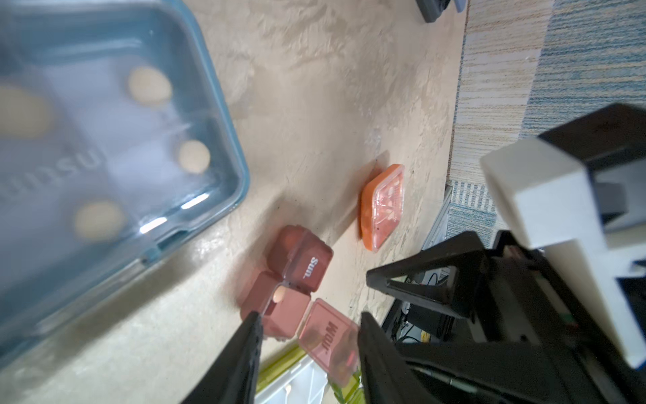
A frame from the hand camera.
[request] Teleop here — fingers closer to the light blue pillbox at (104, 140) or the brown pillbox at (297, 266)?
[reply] the brown pillbox
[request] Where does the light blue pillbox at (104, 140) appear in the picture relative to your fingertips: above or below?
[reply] above
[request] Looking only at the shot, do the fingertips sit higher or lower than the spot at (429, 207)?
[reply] lower
